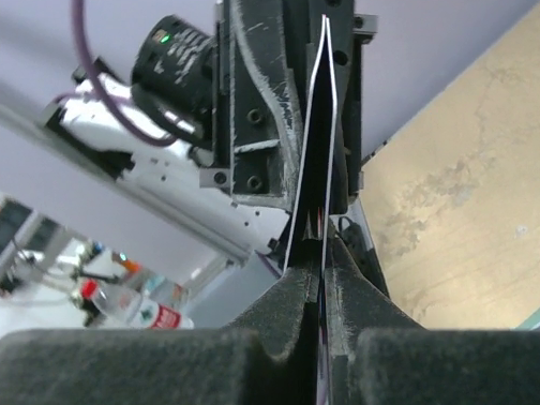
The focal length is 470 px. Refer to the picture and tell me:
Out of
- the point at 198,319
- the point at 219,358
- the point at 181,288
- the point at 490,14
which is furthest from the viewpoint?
the point at 181,288

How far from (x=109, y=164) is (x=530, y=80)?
53.7 centimetres

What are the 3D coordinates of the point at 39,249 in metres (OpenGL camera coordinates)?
(-0.605, -0.123, -1.311)

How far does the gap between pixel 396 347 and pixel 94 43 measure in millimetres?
815

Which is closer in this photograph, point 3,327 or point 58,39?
point 58,39

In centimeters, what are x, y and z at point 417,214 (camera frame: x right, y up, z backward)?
(20.5, -1.7, -62.6)

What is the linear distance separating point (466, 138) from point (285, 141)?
539 millimetres

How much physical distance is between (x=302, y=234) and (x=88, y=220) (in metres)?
1.080

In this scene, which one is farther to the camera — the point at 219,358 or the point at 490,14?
the point at 490,14

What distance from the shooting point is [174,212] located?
93.0cm

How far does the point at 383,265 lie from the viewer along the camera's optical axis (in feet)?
2.061

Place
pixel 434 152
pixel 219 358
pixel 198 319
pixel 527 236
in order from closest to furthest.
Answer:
pixel 219 358
pixel 527 236
pixel 434 152
pixel 198 319

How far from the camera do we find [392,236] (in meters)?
0.643

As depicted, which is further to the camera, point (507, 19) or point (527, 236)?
point (507, 19)

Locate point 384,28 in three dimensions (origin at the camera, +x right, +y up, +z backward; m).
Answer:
(0.186, 0.283, -0.734)

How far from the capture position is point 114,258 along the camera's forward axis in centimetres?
168.2

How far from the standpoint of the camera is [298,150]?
159 mm

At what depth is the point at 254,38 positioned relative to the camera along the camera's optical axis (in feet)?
0.635

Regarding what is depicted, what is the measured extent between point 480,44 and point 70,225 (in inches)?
38.16

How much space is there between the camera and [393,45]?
0.748 meters

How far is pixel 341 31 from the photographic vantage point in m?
0.197

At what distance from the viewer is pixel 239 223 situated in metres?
0.567
